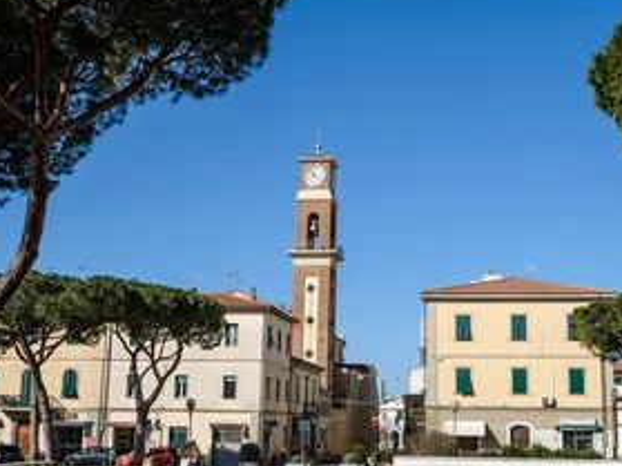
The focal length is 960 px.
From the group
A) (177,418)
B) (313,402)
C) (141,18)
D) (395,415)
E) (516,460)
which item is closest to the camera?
(141,18)

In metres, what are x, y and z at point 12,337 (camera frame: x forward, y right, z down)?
(37.98, -11.55, 4.07)

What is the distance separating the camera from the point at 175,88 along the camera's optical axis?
13.0 m

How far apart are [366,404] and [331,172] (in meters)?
21.8

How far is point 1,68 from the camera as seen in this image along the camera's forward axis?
1315 centimetres

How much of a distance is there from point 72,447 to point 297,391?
1331 cm

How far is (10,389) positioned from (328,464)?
58.6ft

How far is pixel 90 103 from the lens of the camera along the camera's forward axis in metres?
14.4

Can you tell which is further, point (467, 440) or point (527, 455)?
point (467, 440)

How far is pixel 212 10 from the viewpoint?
1174cm

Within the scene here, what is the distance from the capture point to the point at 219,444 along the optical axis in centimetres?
4980

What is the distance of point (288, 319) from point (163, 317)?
18609 millimetres

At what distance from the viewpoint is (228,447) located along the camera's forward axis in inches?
1938

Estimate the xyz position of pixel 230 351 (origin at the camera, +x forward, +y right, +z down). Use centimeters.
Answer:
(5166, -426, 634)

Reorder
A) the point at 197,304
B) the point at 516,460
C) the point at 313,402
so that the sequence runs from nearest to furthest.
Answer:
the point at 516,460
the point at 197,304
the point at 313,402

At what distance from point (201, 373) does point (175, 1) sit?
1654 inches

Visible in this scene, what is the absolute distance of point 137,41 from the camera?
38.0ft

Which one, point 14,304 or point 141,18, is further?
point 14,304

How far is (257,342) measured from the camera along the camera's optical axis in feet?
169

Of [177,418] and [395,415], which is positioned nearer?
[177,418]

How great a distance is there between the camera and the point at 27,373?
5265 centimetres

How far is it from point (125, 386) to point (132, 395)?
624 millimetres

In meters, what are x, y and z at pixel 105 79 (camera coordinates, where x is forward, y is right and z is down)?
(13.21, -2.77, -2.09)
